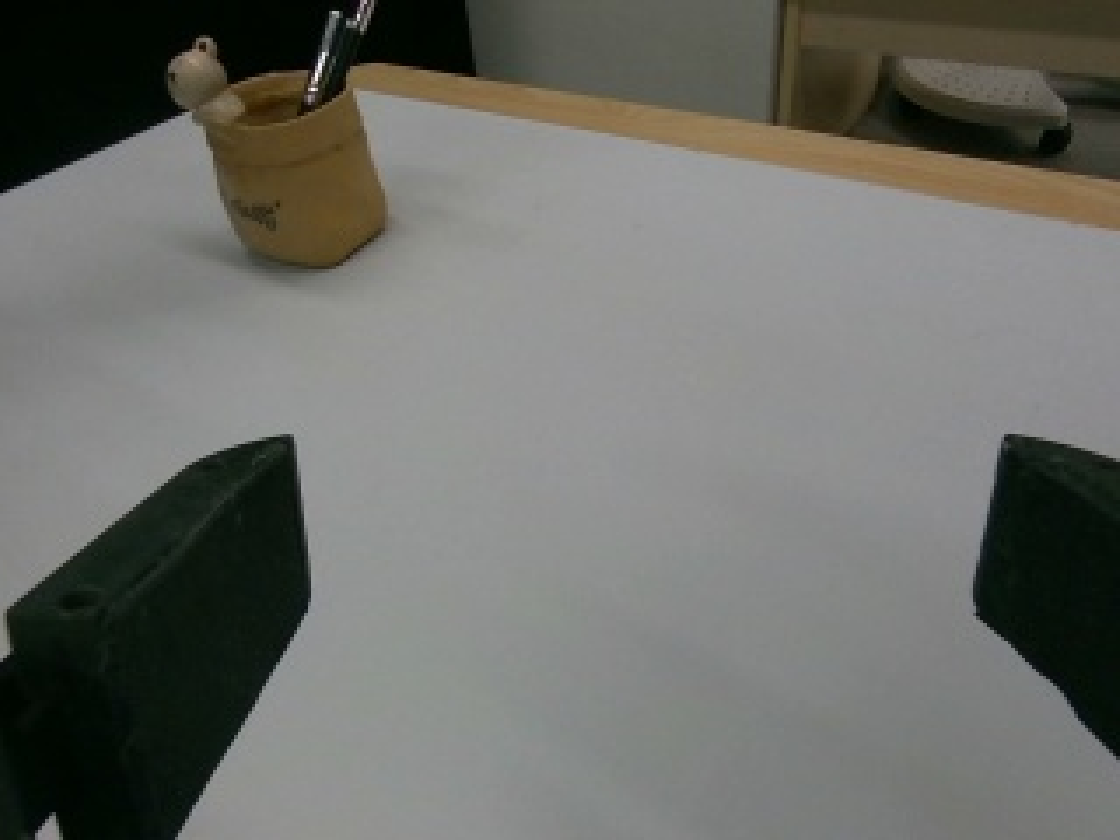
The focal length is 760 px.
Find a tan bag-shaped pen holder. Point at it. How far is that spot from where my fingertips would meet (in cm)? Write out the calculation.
Where the fingertips would meet: at (632, 464), depth ≈ 11.2 cm
Tan bag-shaped pen holder: at (292, 162), depth ≈ 35.6 cm
Ahead = object depth − fingertip depth = 35.6 − 11.2 = 24.4 cm
Right of the fingertips ≈ -14.0 cm
Down from the fingertips ≈ -12.7 cm
Distance = √(ahead² + right² + down²) = √(24.4² + (-14.0)² + (-12.7)²) = 30.9 cm
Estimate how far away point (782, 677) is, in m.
0.21
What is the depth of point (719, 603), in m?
0.23
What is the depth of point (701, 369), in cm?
30.5
